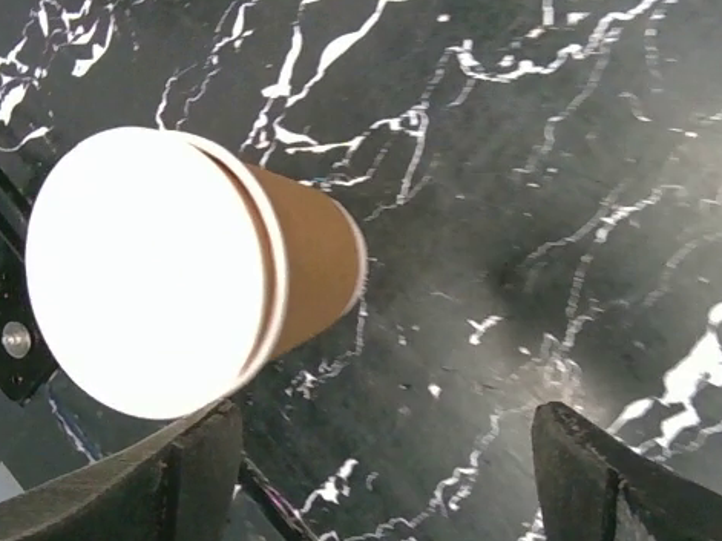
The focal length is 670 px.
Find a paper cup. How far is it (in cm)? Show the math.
Position in the image: (196, 256)
Endpoints: (97, 135), (260, 370)
Apparent size = sqrt((260 - 97)^2 + (370 - 135)^2) = 286 px
True size ≈ 8.6 cm
Depth = focal length * true size / apparent size = 670 * 8.6 / 286 = 20.1 cm
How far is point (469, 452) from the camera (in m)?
0.29
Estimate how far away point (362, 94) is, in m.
0.28
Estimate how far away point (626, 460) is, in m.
0.10
